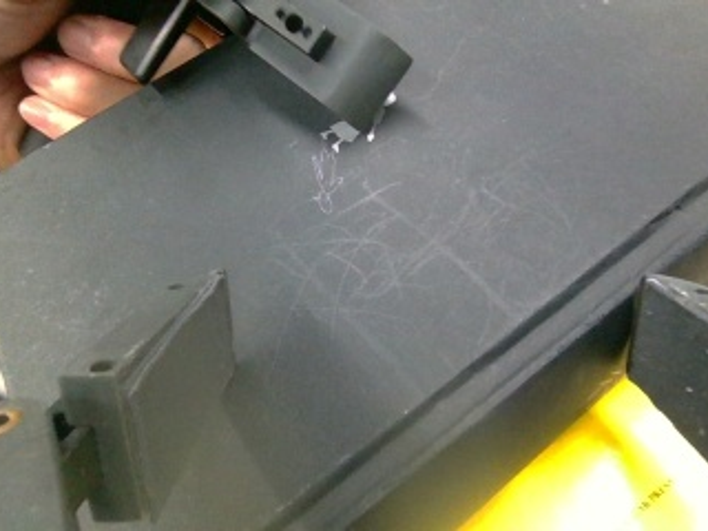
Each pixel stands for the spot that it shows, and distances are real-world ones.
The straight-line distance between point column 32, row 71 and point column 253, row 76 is 75 mm.
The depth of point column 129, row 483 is 64 mm.
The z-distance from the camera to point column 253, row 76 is 162 mm.
